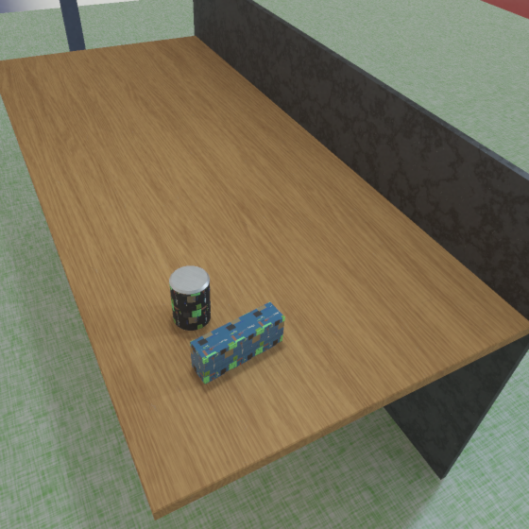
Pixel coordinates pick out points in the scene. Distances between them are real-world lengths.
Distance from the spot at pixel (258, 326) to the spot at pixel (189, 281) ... 14.9 cm
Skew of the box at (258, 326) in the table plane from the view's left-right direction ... 36 degrees
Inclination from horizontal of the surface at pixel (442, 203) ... 90 degrees
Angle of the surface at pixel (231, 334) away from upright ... 90 degrees
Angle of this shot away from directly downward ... 47 degrees
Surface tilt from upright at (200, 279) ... 89 degrees
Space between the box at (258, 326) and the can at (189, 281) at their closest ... 6.5 cm
